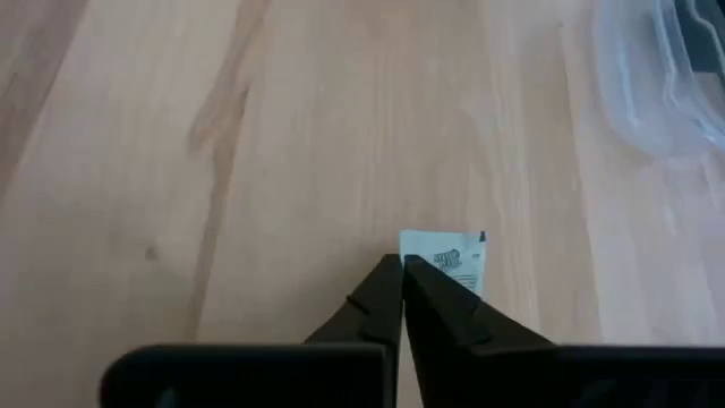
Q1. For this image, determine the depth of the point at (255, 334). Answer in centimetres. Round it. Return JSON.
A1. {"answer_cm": 10}

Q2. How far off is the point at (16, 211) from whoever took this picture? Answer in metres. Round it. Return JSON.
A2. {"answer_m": 0.08}

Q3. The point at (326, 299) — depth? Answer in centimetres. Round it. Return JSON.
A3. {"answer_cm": 12}

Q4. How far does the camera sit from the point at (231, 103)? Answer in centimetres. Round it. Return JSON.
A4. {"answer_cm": 12}

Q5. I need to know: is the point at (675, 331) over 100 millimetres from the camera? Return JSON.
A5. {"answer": true}

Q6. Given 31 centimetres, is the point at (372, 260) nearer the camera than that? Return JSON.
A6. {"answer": true}

